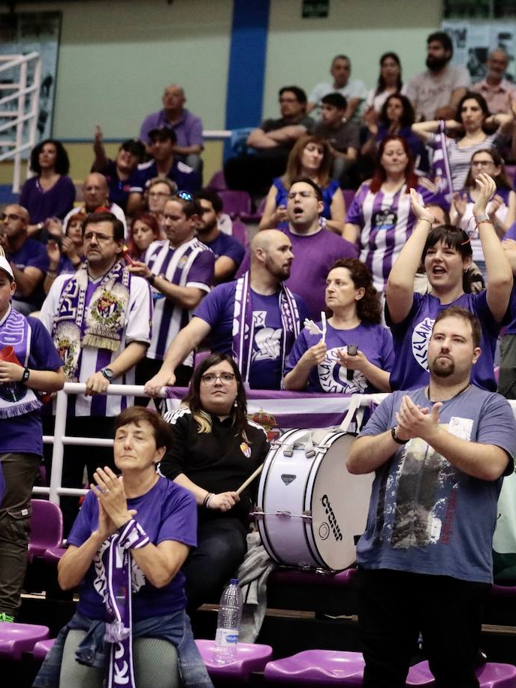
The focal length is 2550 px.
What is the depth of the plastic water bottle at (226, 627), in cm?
1036.7
